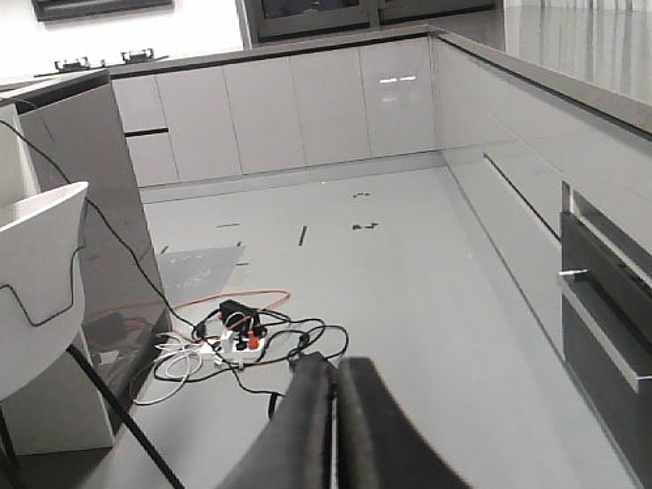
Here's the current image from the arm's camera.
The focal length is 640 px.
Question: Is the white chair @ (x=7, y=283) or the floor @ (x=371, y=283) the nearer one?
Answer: The white chair

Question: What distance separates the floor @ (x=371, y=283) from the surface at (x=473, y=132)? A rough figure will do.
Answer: About 0.7 m

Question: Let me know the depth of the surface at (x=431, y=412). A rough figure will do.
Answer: About 1.7 m

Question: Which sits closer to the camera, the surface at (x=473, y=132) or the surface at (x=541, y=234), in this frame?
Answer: The surface at (x=541, y=234)

